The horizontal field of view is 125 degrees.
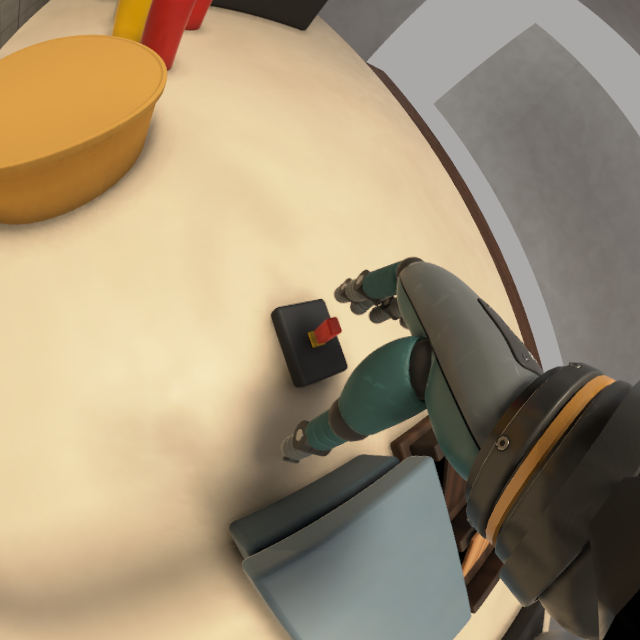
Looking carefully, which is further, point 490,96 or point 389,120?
point 490,96

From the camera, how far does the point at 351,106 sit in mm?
561

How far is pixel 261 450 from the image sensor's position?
9.53 inches

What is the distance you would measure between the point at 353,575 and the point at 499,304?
66.1 cm

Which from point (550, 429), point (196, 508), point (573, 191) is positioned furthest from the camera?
point (573, 191)

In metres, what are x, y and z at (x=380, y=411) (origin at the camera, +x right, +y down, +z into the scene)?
(0.022, 0.033, 0.102)

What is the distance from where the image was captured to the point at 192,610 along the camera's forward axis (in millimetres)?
150

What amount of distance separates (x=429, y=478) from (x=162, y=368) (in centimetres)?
23.8

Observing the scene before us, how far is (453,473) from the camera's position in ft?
0.939

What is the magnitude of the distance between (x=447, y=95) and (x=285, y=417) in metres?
7.215

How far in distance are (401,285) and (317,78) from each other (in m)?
0.700

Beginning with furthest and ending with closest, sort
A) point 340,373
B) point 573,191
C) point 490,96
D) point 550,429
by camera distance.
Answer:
point 490,96, point 573,191, point 340,373, point 550,429

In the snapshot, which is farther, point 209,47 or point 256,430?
point 209,47

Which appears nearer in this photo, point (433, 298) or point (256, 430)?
point (433, 298)

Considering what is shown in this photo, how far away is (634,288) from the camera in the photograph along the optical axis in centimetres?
283.7

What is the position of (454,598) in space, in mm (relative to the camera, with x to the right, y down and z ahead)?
(134, 278, 177)

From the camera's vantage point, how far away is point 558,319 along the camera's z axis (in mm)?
4143

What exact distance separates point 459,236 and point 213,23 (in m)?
0.822

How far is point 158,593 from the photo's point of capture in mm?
143

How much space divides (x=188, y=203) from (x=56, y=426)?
25.0cm

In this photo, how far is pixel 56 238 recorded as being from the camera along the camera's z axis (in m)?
0.189

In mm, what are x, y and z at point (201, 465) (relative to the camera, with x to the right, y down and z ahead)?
(-98, 121, 210)

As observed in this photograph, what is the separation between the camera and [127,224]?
23.4 centimetres
